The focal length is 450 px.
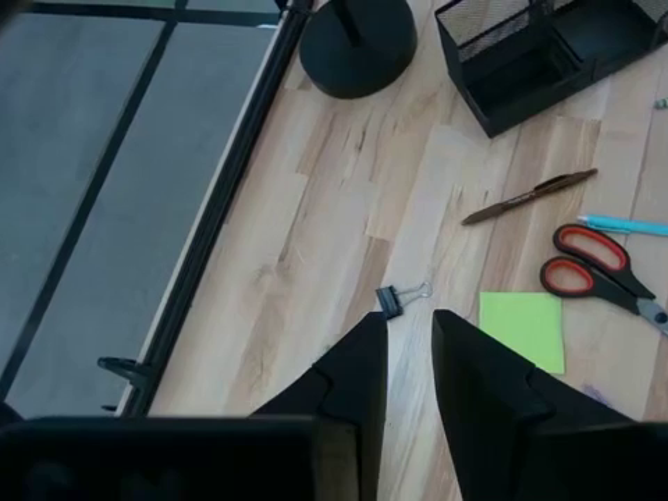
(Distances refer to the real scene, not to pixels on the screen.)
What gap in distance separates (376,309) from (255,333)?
0.146 m

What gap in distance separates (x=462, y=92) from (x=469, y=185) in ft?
0.361

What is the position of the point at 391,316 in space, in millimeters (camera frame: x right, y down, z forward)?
(61, 69, 465)

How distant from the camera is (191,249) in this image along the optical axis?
1.897ft

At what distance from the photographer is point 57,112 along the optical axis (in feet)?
7.488

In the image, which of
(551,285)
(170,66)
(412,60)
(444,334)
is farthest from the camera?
(170,66)

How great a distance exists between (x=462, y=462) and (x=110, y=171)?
2207mm

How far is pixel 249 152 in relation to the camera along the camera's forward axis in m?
0.606

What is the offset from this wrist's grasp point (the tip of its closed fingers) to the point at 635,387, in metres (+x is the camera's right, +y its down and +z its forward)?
(0.244, 0.100, 0.261)

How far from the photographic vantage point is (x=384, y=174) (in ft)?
1.723

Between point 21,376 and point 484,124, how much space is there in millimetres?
2058

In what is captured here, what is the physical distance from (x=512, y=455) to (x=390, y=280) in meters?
0.427

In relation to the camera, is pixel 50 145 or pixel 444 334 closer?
pixel 444 334

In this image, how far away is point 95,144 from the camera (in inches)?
83.20

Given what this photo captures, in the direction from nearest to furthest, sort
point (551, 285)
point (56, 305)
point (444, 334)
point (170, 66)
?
point (444, 334) < point (551, 285) < point (56, 305) < point (170, 66)

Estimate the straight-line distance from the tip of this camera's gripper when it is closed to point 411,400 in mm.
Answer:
358

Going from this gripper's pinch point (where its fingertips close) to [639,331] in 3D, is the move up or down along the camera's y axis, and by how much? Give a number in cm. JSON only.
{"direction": "down", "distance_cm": 5.3}

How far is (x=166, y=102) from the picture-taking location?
2.030 meters

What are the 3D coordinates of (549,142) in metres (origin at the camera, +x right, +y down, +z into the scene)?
(0.229, -0.115, 0.463)

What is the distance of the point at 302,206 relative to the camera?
0.552 m

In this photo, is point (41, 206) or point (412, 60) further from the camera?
point (41, 206)

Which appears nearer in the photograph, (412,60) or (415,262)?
(415,262)

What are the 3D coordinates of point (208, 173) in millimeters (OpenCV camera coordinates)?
(-490, -303, 1815)

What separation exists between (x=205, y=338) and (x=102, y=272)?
152.2 cm

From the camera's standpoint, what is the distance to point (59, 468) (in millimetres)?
37

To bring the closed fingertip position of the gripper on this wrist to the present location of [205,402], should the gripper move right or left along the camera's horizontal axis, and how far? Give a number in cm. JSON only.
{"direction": "left", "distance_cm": 16.4}

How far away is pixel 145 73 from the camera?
2142 mm
